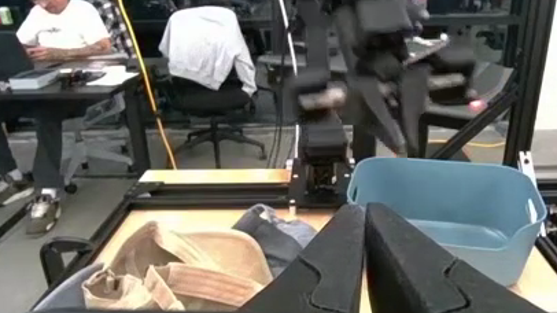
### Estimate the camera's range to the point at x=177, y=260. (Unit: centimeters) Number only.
64.3

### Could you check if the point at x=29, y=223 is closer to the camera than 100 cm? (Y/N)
N

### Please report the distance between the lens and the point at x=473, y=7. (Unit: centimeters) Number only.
332.7

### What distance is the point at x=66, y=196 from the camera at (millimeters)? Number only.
2726

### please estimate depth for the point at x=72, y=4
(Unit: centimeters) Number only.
286.2

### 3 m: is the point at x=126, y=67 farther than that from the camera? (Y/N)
N

